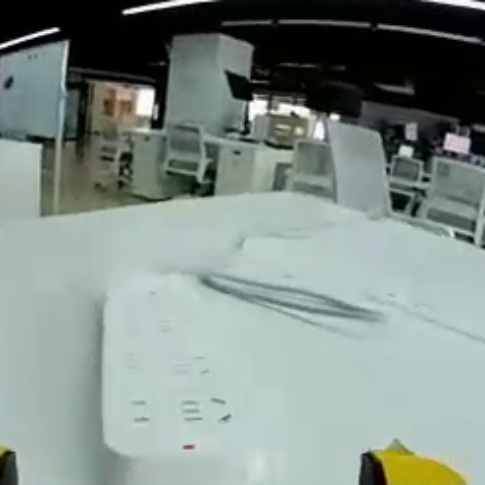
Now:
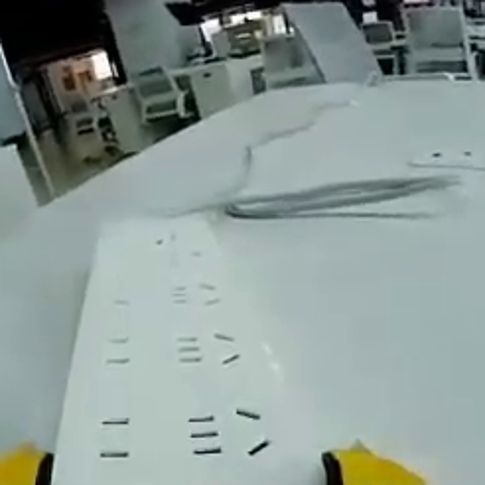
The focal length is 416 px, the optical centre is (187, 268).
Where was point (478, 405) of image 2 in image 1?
[332, 469]
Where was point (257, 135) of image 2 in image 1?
[256, 227]
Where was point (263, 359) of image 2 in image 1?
[192, 378]
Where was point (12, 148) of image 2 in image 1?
[38, 147]
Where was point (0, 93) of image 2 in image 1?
[48, 91]
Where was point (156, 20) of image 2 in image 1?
[211, 82]
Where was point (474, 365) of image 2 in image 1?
[341, 445]
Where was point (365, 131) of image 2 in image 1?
[345, 256]
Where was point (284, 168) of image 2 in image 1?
[264, 264]
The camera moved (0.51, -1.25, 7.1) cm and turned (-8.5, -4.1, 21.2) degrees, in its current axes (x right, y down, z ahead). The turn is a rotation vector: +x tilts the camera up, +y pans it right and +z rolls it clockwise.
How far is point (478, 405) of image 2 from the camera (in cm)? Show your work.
In image 1: (332, 469)
Lens distortion: too large to triangulate
Estimated depth ≈ 12.9 cm
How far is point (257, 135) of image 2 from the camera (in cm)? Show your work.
In image 1: (256, 227)
Lens distortion: too large to triangulate
Estimated depth ≈ 59.5 cm
